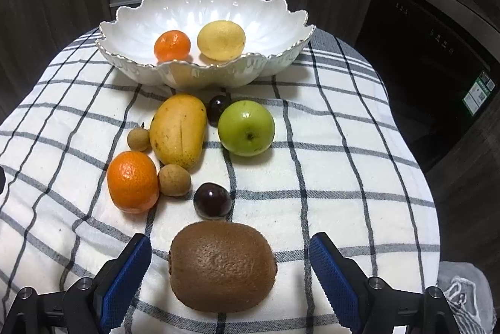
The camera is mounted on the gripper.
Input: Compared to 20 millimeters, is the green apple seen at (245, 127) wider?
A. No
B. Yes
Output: B
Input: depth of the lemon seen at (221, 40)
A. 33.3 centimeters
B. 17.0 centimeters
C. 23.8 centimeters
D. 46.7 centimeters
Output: C
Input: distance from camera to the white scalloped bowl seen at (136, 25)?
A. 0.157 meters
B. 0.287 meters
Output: B
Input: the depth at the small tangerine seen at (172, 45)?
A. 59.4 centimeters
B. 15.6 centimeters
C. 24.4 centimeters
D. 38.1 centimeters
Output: C
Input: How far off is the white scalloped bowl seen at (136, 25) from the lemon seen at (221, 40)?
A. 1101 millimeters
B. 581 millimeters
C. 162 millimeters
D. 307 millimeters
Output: C
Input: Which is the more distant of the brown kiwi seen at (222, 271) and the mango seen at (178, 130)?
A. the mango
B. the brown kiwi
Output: A
